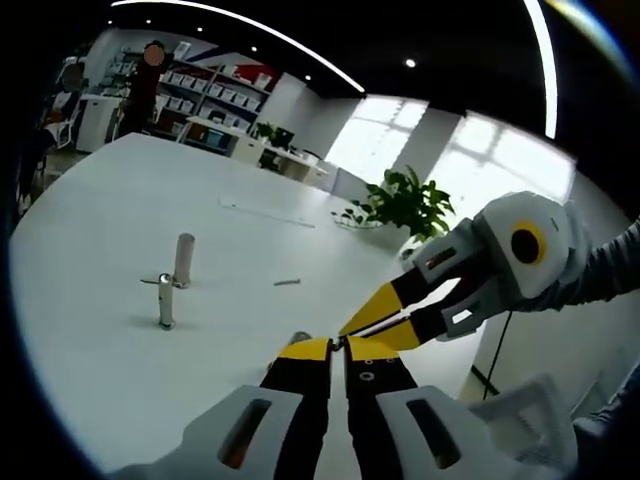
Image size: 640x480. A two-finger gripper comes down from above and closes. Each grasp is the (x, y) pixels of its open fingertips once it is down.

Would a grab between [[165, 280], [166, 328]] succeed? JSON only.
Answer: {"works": true}

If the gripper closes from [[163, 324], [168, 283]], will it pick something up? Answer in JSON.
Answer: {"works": true}

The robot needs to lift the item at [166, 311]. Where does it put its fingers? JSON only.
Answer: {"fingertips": [[157, 327], [175, 282]]}

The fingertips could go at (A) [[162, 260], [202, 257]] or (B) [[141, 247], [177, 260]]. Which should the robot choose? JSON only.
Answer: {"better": "A", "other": "finger_hits_object"}

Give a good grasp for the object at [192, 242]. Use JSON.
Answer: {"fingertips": [[164, 253], [202, 265]]}

